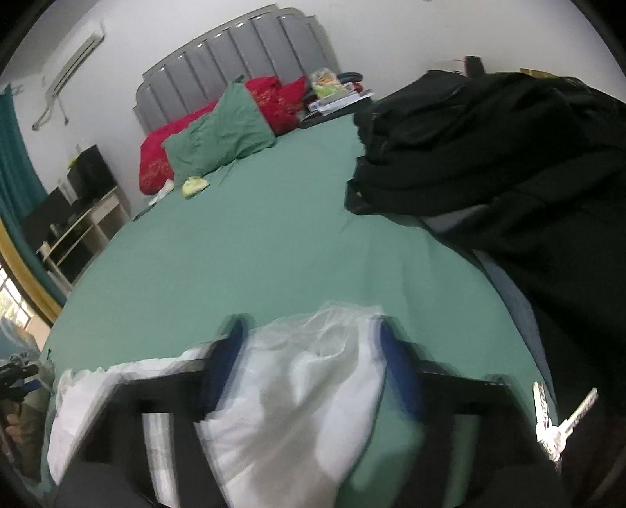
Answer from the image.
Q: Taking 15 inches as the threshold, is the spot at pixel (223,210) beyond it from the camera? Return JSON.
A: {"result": true}
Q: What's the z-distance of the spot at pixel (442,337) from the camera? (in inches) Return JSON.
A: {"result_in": 6.1}
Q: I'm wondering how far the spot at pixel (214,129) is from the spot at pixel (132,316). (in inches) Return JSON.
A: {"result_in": 31.9}
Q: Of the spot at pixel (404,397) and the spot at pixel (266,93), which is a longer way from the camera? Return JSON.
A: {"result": "spot at pixel (266,93)"}
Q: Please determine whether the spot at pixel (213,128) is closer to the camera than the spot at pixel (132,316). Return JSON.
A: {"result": false}
